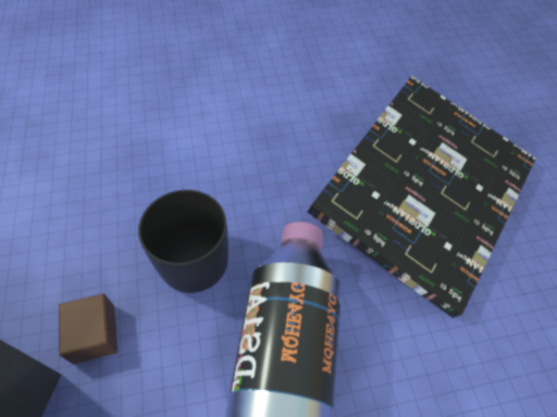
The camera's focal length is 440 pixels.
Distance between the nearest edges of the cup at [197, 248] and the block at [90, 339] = 4 centimeters
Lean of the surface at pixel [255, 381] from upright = 60°
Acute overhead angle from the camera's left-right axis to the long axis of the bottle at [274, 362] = 82°
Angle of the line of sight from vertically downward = 32°
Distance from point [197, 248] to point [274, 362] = 13 centimeters
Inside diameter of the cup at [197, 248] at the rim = 6 centimeters
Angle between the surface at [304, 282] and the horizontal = 9°
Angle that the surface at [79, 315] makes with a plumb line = 90°
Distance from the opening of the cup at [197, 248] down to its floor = 5 centimeters
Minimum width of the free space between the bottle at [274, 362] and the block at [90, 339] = 9 centimeters
